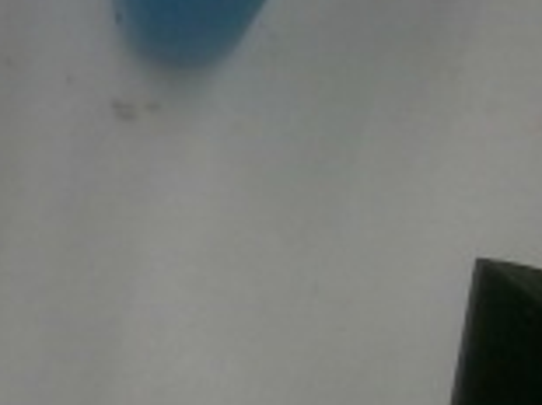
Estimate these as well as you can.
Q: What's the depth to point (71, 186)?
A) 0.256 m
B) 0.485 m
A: A
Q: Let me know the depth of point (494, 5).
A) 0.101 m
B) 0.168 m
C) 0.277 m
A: C
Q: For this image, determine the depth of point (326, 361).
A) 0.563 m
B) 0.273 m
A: B
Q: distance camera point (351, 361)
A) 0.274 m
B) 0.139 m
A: A
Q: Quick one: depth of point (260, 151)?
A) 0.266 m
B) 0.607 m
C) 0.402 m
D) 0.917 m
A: A
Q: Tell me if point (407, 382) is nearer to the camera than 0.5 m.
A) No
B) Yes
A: B
